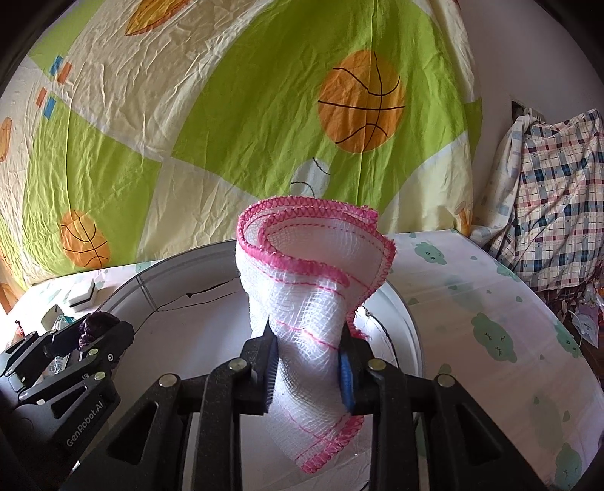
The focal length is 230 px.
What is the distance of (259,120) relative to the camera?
0.281m

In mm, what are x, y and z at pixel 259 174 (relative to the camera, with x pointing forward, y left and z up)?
(323, 67, 127)

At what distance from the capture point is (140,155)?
10.07 inches

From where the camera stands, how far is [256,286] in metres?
0.106

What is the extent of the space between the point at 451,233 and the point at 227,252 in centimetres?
37.7

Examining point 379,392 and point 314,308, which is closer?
point 379,392

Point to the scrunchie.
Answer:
(96, 327)

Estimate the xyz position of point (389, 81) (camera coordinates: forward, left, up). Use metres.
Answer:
(0.249, -0.124, 0.262)

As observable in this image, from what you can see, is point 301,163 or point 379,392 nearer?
point 379,392

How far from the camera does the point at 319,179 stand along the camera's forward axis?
32.8cm

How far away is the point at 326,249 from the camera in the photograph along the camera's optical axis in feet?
0.349

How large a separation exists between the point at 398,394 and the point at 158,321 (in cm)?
25.3

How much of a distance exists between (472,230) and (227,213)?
444mm

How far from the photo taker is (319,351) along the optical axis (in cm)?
9.0

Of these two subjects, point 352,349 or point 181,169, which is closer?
point 352,349

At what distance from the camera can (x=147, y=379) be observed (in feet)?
0.515

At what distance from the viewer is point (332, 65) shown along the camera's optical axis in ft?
0.788

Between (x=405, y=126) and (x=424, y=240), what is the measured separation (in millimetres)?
188
